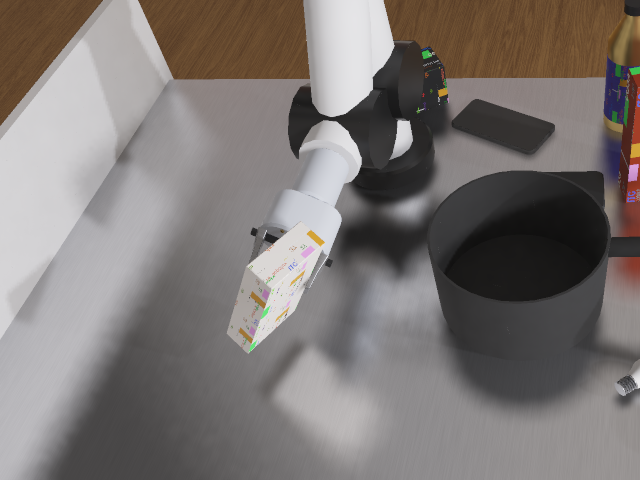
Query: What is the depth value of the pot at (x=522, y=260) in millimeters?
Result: The pot at (x=522, y=260) sits about 949 mm away.
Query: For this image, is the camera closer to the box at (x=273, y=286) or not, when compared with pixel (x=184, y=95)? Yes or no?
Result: yes
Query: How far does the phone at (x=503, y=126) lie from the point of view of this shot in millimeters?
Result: The depth is 1116 mm.
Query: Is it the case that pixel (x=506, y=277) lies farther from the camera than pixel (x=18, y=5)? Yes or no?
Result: no
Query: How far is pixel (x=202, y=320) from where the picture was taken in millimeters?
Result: 1010 mm, roughly.
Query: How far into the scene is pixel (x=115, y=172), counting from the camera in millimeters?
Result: Close to 1272 mm.
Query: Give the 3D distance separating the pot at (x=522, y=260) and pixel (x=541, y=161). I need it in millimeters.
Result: I get 187 mm.
